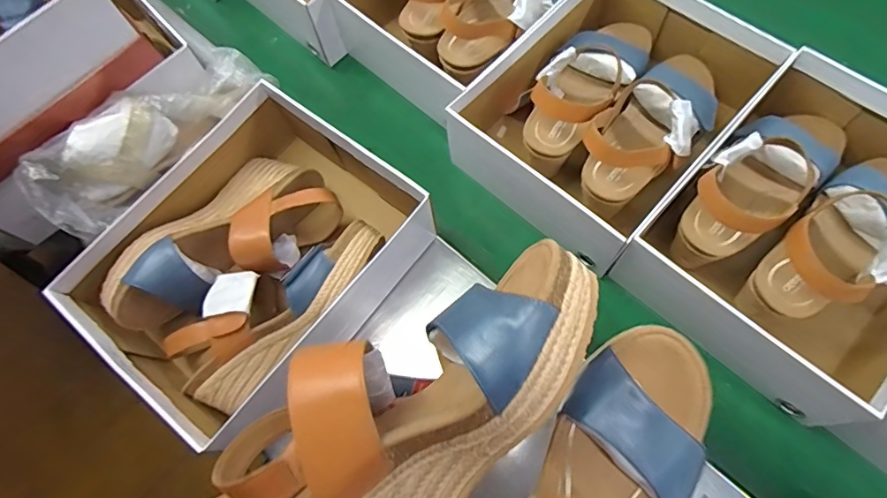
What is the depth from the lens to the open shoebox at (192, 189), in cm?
52.7
